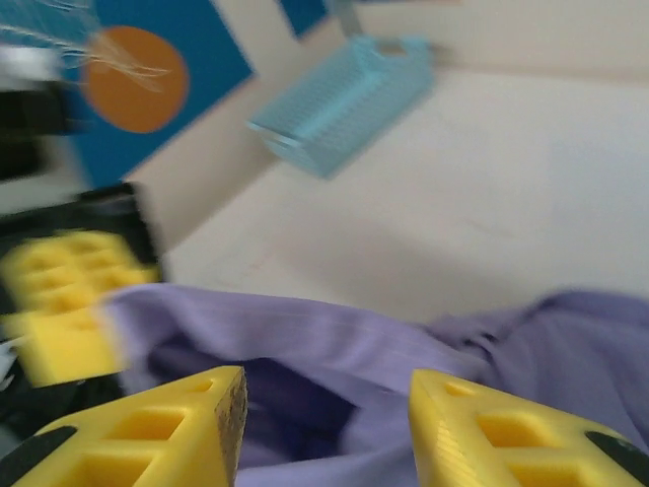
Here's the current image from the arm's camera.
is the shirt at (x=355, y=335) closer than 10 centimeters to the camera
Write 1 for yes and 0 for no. 0
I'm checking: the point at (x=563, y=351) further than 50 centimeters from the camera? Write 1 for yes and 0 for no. 0
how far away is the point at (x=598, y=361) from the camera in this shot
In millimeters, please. 281 millimeters from the camera.
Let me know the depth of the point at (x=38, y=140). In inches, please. It's roughly 6.5 inches from the lens.
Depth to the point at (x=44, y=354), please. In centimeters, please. The point at (x=44, y=354) sits about 14.5 centimeters away.
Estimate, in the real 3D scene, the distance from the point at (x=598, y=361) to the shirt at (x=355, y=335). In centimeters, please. That's roughly 22.1 centimeters.
